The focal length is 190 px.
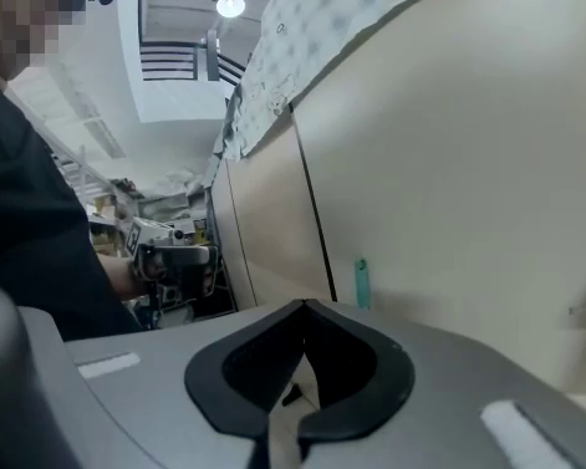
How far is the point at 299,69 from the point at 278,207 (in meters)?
0.457

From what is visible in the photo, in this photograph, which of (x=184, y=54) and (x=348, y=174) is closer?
(x=348, y=174)

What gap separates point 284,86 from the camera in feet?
1.412

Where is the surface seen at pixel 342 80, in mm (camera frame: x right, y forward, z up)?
(102, 302, 317)

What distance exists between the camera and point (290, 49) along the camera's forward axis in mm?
372

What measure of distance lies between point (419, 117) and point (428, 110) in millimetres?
18

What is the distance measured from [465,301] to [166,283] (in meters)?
0.478

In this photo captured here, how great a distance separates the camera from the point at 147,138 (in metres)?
2.006

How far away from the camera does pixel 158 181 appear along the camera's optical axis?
101.59 inches

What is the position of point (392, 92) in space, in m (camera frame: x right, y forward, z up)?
(0.168, 0.236, 0.235)

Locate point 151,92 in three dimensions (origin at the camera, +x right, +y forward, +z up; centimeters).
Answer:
(-185.0, 165.2, 173.4)

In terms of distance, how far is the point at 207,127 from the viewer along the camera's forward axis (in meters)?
2.157

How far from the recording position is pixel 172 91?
5.807ft

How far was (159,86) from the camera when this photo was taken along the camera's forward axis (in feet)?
5.538

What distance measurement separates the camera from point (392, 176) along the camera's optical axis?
0.943 ft

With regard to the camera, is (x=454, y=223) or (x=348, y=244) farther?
(x=348, y=244)

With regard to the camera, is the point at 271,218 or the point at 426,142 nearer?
the point at 426,142

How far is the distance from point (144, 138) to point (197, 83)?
1040 millimetres

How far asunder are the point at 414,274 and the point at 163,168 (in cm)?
343.9

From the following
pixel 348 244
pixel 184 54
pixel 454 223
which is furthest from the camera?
pixel 184 54

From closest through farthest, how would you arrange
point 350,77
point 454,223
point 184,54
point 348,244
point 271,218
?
point 454,223
point 350,77
point 348,244
point 271,218
point 184,54

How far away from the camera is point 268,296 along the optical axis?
1046 mm

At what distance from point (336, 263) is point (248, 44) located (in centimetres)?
370.1
